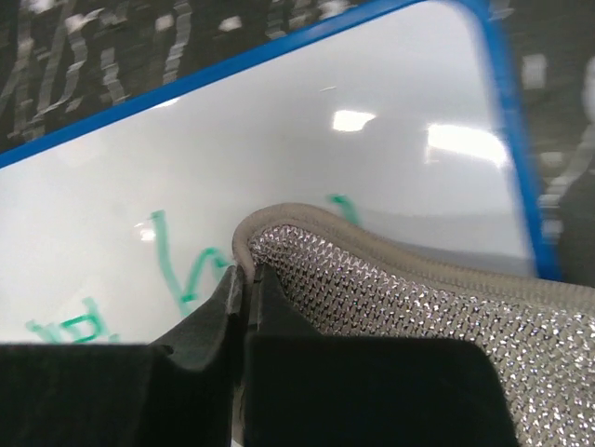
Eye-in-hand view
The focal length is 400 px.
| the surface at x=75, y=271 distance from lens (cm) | 18 |
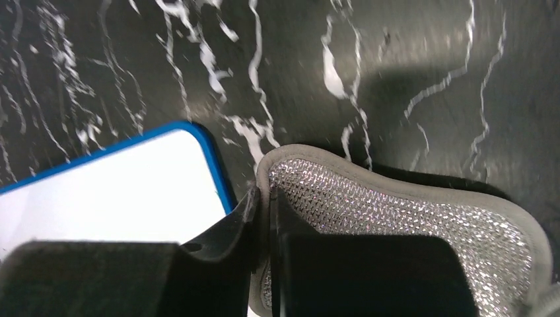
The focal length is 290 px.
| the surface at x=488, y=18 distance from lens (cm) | 12 |
